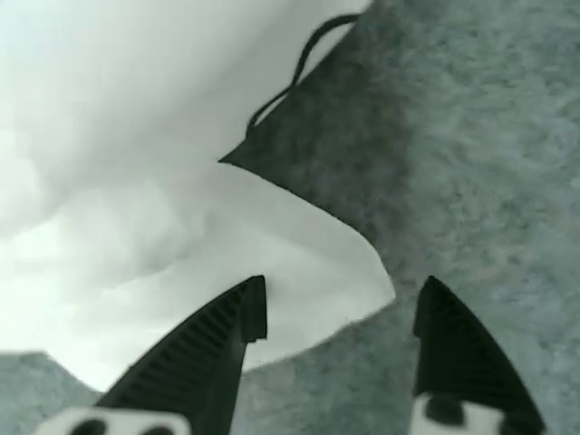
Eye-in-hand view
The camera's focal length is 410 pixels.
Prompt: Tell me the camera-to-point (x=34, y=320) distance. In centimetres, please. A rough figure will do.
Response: 15

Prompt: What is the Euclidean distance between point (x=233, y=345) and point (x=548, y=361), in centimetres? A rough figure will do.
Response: 13

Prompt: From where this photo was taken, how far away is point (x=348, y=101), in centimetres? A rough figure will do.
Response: 14

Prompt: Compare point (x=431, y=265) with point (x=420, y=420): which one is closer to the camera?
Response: point (x=420, y=420)

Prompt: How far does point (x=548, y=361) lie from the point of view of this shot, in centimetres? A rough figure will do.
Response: 16

